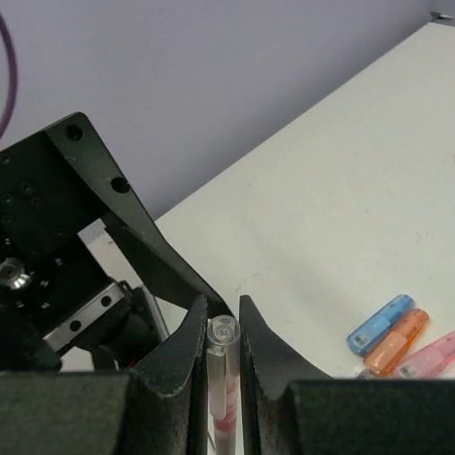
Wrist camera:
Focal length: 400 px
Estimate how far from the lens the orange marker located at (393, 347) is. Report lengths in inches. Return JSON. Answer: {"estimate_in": 15.8}
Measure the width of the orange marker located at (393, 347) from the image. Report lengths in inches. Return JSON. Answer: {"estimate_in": 0.9}
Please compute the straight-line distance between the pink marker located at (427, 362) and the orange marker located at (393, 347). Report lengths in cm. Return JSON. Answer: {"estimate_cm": 3.4}
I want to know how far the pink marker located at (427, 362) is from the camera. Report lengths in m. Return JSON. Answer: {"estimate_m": 0.379}
